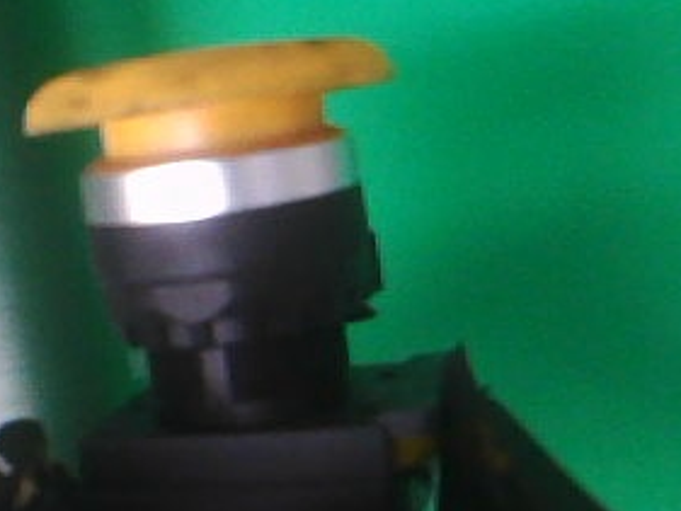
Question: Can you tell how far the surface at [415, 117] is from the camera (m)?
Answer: 0.254 m

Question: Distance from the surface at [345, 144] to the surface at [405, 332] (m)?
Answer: 0.145 m

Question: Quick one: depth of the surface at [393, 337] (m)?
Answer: 0.253 m

